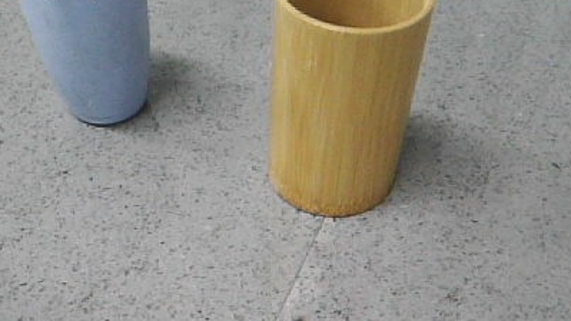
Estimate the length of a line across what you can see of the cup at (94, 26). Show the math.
Physical size ≈ 6.9 cm
Opposite edges: (31, 32), (148, 21)
Size in pixels = √((148 - 31)² + (32 - 21)²) = 118 px
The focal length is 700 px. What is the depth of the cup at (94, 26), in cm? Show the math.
Depth = focal length × physical size / size in pixels = 700 × 6.9 / 118 = 40.9 cm
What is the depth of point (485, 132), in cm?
48.1
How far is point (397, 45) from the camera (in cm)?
34.1
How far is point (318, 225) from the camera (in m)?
0.422
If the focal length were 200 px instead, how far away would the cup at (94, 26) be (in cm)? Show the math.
Depth = focal length × physical size / size in pixels = 200 × 6.9 / 118 = 11.7 cm
